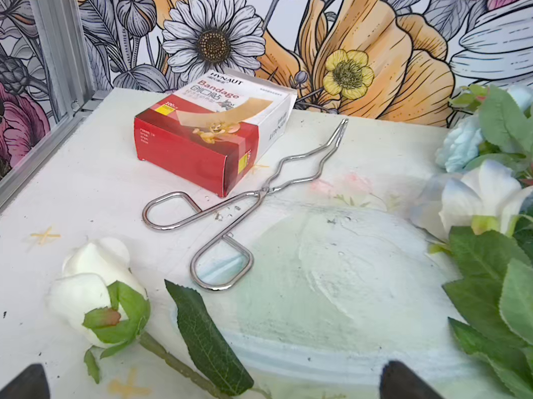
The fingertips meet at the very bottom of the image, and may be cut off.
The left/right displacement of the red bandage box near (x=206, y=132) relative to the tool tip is 10 millimeters left.
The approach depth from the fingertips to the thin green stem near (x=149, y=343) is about 82 millimeters.
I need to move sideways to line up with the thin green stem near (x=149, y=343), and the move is 42 millimeters left.
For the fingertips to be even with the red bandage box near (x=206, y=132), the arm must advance 219 millimeters.
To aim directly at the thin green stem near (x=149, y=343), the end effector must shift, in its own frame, down.
